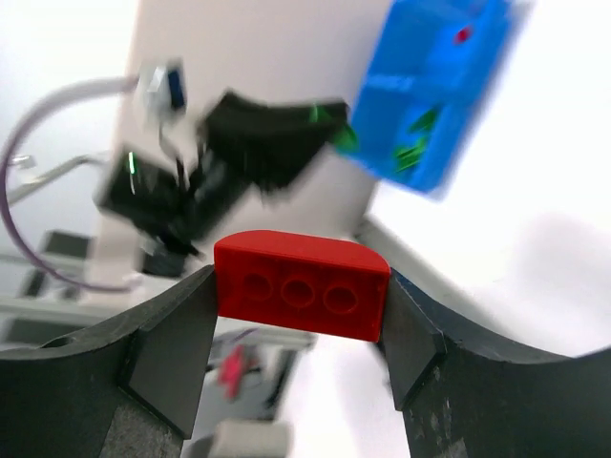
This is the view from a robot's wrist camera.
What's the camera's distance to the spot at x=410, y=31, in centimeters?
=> 71.8 cm
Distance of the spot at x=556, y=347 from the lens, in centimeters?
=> 38.5 cm
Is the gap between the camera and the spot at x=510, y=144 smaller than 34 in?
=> yes
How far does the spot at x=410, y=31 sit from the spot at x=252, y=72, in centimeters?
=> 31.7 cm
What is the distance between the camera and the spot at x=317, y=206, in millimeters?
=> 870 mm
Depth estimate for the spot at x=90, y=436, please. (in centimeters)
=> 6.6 cm
